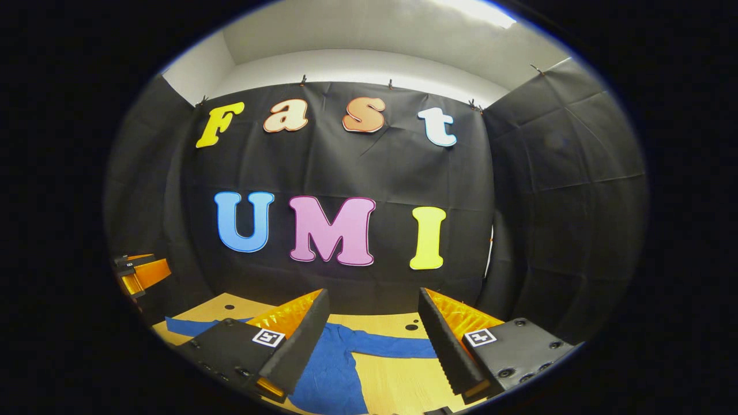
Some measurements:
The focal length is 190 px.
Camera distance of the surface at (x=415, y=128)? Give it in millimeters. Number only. 830
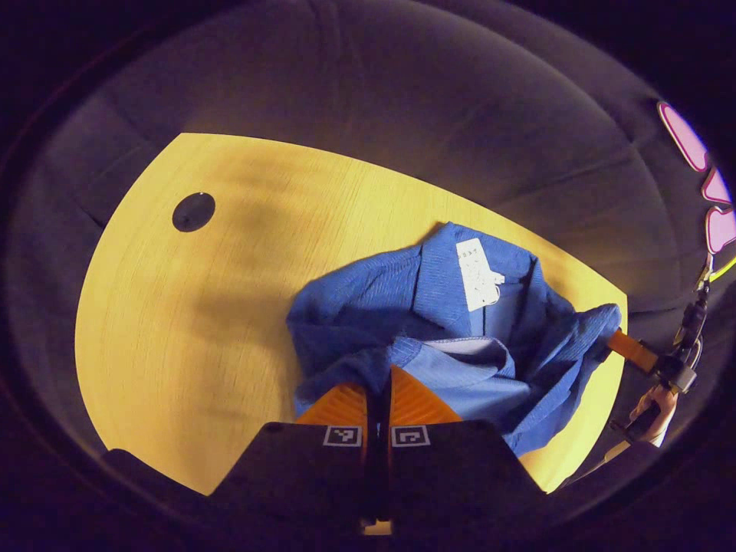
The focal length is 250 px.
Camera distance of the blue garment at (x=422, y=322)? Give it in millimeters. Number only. 274
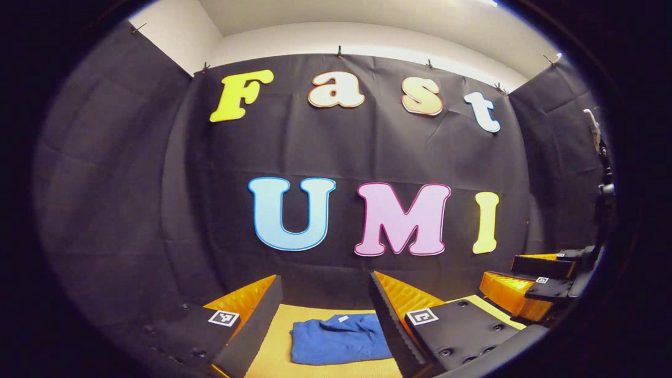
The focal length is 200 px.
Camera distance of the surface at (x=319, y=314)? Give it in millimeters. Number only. 620
